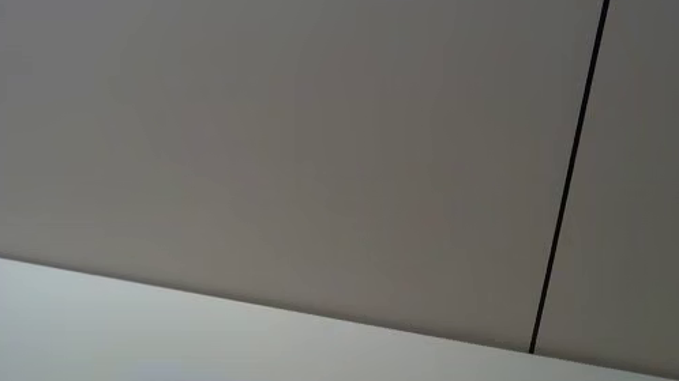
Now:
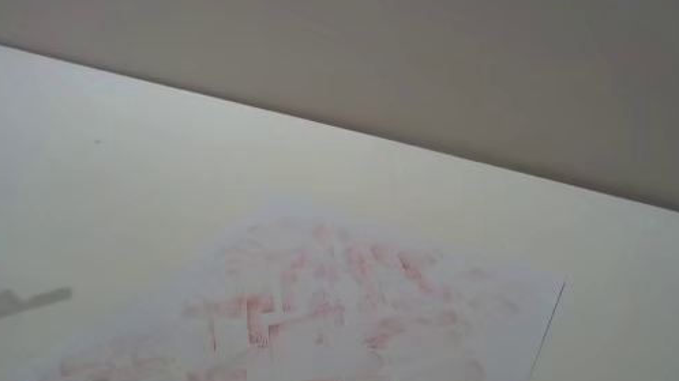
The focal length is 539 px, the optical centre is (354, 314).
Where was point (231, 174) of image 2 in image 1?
[103, 347]
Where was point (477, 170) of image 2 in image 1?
[311, 323]
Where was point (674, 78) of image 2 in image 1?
[434, 251]
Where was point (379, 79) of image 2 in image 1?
[227, 257]
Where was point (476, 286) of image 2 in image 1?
out of view
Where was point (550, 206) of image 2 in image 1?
[366, 347]
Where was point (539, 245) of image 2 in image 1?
out of view
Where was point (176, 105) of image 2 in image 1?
[51, 285]
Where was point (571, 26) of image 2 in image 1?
[360, 219]
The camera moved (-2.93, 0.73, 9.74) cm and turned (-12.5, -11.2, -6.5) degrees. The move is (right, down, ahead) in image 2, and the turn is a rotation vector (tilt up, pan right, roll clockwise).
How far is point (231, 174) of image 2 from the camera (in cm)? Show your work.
In image 1: (103, 347)
Lens distortion: small
Without the rotation = (103, 347) rotated by (12.5, 11.2, 6.5) degrees = (224, 209)
Parallax in y = 209 - 174 = 35 px
Pixels from centre = 209 - 314 = -105 px
Depth = (focal length × move down - pixels from centre × move ahead) / parallax = (539 × 0.73 - (-105) × 9.74) / 35 = (393.47 - (-1022.7)) / 35 = 1416.17 / 35 = 40.5 cm
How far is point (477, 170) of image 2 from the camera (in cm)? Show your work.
In image 1: (311, 323)
Lens distortion: small
Without the rotation = (311, 323) rotated by (12.5, 11.2, 6.5) degrees = (423, 205)
Parallax in x = 423 - 477 = -54 px
Pixels from centre = 423 - 354 = 69 px
Depth = (focal length × move right - pixels from centre × move ahead) / parallax = (539 × (-2.93) - 69 × 9.74) / (-54) = (-1579.27 - 672.06) / (-54) = -2251.33 / (-54) = 41.7 cm
